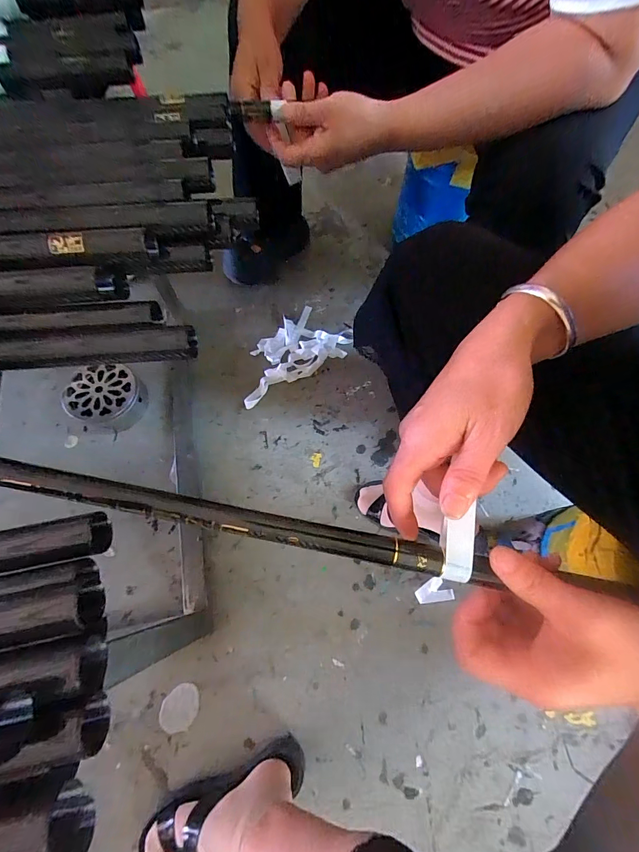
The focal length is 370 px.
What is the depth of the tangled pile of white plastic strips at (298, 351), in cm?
83.3
